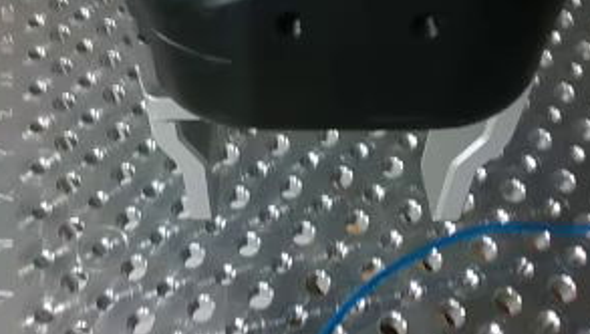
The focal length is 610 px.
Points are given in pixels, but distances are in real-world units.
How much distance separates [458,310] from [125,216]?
0.121 metres

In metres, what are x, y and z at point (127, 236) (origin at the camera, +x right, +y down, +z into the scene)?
(-0.059, 0.025, 0.215)

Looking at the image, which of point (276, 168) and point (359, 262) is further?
point (276, 168)

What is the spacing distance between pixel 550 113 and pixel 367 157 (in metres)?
0.078

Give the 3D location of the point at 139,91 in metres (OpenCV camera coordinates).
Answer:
(-0.064, -0.031, 0.251)

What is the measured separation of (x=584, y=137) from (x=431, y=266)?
0.084 m

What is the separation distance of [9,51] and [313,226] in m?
0.154

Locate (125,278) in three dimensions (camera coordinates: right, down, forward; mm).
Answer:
(-58, 38, 207)

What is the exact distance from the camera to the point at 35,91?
25.1 centimetres

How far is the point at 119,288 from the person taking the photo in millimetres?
205

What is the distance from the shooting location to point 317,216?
22.2 cm

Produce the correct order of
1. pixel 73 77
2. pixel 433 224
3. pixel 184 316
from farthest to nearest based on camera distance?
pixel 73 77 → pixel 433 224 → pixel 184 316

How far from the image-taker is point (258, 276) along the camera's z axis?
0.684 ft

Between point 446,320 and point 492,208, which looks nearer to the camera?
point 446,320

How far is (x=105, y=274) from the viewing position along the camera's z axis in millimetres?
208

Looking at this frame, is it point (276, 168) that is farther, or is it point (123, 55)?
point (123, 55)

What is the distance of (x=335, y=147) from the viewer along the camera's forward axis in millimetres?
239

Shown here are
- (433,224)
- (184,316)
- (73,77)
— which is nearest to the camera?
(184,316)

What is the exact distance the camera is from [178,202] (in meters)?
0.224

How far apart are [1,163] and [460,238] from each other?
17.3 cm

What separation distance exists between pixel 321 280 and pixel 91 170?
9.6 centimetres

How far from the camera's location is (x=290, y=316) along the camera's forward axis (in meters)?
0.201

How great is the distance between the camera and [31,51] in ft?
0.860
